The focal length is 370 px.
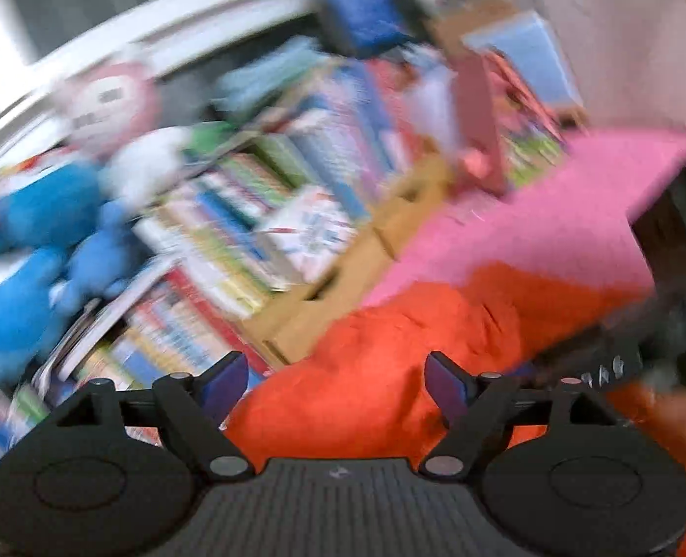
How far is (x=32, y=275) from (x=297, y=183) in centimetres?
40.5

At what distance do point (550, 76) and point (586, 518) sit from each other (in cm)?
72.6

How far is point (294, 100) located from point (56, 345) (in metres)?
0.491

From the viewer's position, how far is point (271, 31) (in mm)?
652

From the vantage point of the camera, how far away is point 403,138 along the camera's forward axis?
652mm

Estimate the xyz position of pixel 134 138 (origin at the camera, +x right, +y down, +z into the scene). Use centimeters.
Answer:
(-29.4, -19.7, 42.9)

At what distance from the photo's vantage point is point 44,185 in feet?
0.987

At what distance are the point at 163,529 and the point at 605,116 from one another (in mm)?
796

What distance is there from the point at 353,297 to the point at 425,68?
43.9 centimetres

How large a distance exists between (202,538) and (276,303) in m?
0.471

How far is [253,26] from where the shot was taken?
610 mm

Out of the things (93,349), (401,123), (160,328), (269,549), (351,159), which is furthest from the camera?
(401,123)

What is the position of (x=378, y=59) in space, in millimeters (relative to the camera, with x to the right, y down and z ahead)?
(68, -412, 601)

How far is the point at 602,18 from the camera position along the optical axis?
0.396 m

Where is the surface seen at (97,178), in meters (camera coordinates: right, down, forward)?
(-0.300, -0.121, 0.365)

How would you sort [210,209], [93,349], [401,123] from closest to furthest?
[93,349]
[210,209]
[401,123]

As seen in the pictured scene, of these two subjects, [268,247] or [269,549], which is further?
[268,247]

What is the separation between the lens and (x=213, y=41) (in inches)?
22.30

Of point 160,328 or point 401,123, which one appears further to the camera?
point 401,123

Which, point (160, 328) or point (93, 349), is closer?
point (93, 349)

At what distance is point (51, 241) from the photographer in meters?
0.327

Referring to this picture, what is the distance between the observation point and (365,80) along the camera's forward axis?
1.956ft

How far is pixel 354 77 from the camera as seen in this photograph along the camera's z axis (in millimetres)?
584
